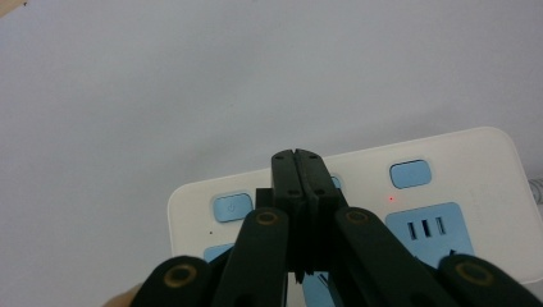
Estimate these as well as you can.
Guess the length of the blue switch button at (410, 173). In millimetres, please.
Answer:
18
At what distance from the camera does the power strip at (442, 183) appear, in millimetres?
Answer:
126
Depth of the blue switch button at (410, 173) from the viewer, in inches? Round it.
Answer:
5
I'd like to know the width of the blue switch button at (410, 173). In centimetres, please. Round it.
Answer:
1
